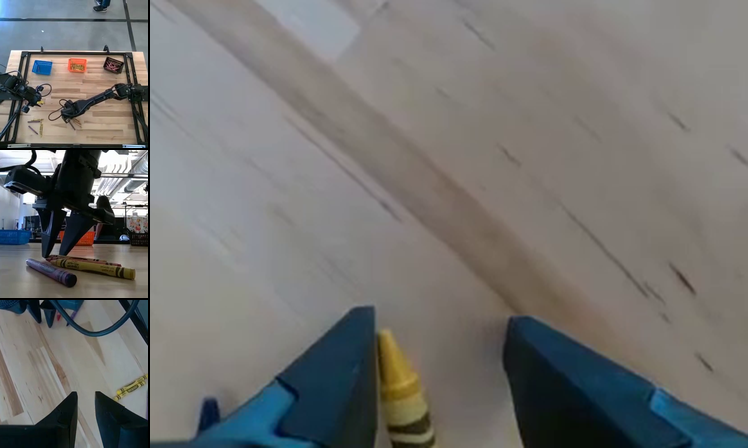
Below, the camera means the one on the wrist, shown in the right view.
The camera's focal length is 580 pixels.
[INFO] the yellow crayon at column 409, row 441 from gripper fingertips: 0.021 m
